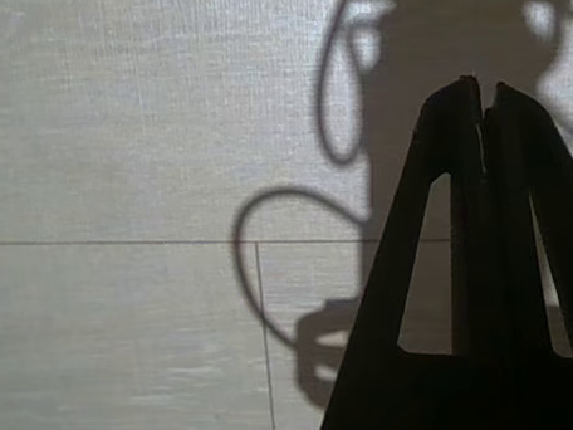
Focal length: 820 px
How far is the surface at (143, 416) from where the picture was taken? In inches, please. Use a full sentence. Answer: The camera is separated from the surface at (143, 416) by 23.1 inches.
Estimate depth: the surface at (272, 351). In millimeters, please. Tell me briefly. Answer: The surface at (272, 351) sits 546 millimeters from the camera.
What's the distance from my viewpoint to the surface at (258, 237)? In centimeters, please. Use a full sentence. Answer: The z-distance from the camera to the surface at (258, 237) is 51.3 centimeters.
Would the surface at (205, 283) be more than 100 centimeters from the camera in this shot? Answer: No.
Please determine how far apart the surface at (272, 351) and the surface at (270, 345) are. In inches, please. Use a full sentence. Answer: The actual distance between the surface at (272, 351) and the surface at (270, 345) is close to 0.2 inches.
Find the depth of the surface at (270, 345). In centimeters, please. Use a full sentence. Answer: The distance from the camera to the surface at (270, 345) is 54.5 centimeters.
